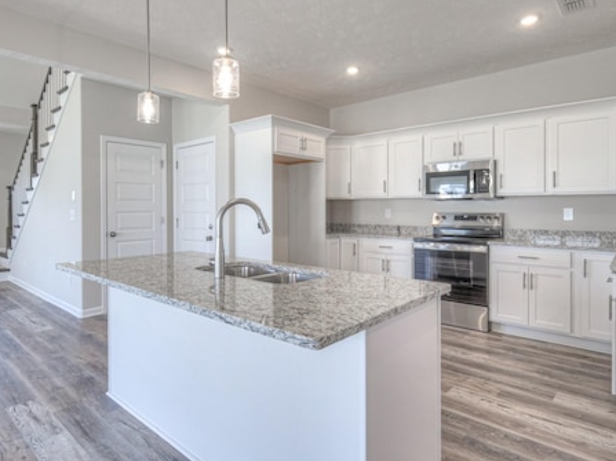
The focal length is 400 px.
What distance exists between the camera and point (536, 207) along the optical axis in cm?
418

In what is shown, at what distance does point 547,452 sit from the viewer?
2142 mm

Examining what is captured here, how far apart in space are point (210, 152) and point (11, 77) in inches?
116

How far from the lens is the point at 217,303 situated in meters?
1.46

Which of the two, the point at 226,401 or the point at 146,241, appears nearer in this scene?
the point at 226,401

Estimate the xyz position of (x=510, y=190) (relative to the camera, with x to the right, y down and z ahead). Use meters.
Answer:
(1.99, -0.40, 4.04)

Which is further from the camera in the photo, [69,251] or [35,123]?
[35,123]

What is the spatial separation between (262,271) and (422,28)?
2342 mm

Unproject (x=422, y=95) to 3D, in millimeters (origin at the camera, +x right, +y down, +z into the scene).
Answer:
(1380, -1650, 4858)

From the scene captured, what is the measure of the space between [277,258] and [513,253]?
249cm

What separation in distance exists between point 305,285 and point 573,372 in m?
2.52

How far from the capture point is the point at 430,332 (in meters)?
1.78

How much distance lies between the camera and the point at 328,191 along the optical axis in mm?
5143

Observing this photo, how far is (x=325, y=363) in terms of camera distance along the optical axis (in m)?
1.46

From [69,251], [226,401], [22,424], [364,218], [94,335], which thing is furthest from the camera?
[364,218]

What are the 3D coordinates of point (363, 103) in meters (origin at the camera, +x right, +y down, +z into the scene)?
(0.74, -1.74, 5.42)

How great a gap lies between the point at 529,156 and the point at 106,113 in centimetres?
454

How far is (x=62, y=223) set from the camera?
4666mm

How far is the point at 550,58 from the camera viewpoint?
390 centimetres

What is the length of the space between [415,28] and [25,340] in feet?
14.5

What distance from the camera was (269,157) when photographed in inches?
159

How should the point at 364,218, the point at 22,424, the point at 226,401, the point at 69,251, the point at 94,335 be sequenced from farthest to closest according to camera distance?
1. the point at 364,218
2. the point at 69,251
3. the point at 94,335
4. the point at 22,424
5. the point at 226,401

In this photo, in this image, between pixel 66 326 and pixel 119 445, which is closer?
pixel 119 445
